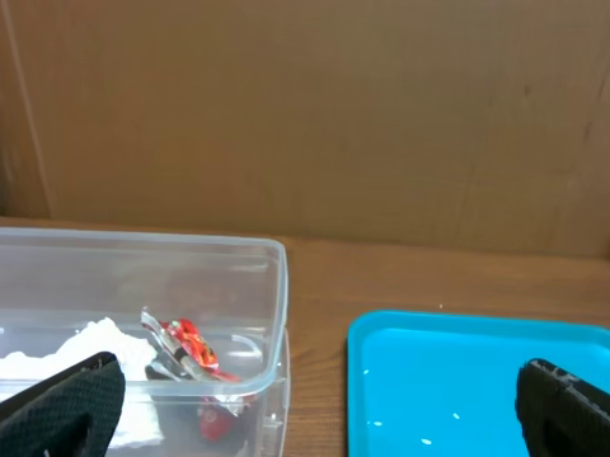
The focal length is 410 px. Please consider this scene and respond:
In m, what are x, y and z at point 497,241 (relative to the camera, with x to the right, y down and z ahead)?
(0.296, 0.021, 0.619)

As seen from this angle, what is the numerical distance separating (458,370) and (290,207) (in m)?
0.34

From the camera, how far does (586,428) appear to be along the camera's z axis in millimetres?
70

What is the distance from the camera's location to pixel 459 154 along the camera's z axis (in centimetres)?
57.0

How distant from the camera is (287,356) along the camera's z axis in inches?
14.86

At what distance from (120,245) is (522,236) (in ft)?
1.80

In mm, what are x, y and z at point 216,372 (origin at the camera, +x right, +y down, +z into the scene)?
(-68, 112, 324)

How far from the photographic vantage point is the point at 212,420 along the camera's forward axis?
25.7 cm

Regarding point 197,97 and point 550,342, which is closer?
point 550,342

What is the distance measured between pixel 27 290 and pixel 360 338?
0.33 meters

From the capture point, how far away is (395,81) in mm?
538

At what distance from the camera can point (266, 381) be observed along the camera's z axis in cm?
22.0

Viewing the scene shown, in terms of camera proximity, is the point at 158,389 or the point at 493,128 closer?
the point at 158,389

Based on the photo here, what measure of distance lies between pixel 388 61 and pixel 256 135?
0.20 meters

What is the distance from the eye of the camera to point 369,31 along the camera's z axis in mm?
515

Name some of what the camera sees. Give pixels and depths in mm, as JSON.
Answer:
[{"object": "plain brown cardboard wall", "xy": [298, 116], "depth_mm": 569}]

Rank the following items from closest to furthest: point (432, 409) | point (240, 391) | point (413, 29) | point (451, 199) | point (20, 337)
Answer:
1. point (240, 391)
2. point (432, 409)
3. point (20, 337)
4. point (413, 29)
5. point (451, 199)

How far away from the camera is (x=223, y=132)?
59.0cm
